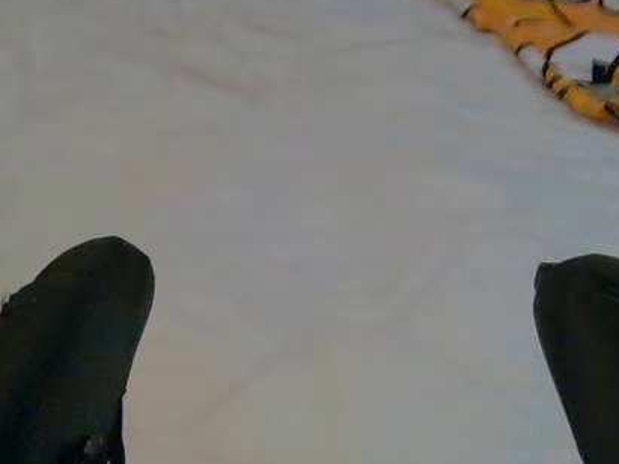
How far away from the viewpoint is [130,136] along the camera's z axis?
49.3 centimetres

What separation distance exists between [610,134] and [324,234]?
0.235m

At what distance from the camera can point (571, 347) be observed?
9.1 cm

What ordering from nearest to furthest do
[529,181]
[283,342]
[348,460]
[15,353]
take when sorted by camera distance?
[15,353], [348,460], [283,342], [529,181]

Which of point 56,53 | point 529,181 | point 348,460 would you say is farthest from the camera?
point 56,53

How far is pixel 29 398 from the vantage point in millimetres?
62

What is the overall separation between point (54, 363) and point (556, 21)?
647 millimetres

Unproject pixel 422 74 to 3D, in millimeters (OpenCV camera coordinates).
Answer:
(100, -141, 554)

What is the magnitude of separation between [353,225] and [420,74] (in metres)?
0.226

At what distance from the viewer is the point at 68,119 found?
519 millimetres

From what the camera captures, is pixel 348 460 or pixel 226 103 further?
pixel 226 103

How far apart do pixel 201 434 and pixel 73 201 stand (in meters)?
0.220

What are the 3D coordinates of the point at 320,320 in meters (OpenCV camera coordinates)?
(0.005, 0.047, 0.327)

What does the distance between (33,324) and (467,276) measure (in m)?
0.304

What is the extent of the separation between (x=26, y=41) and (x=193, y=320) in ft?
1.636

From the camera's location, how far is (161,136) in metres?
0.491

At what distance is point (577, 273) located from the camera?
0.301 feet

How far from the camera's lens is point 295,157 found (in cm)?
45.5

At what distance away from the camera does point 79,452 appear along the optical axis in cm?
7.2

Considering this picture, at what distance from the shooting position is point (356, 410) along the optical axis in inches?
11.08

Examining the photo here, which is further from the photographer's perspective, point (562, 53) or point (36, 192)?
point (562, 53)

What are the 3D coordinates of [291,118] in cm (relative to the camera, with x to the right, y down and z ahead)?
(-1.5, -9.3, 50.5)

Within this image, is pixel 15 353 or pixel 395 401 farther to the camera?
pixel 395 401
